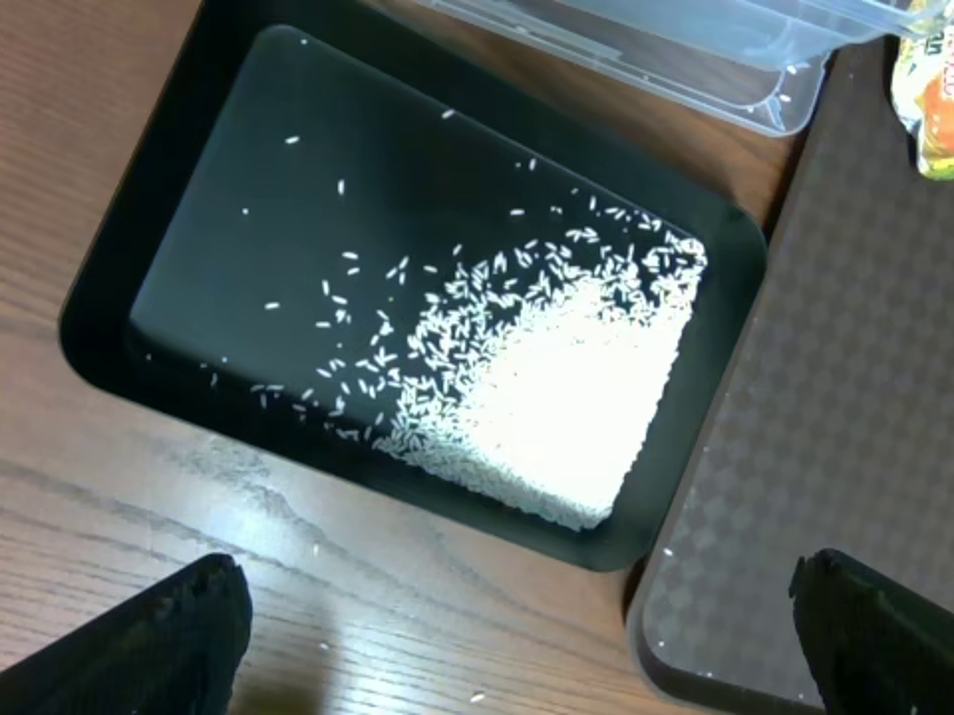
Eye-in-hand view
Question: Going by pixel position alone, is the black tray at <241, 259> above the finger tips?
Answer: Yes

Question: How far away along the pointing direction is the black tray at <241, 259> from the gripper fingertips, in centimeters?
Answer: 21.7cm

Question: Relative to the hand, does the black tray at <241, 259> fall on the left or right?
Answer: Left

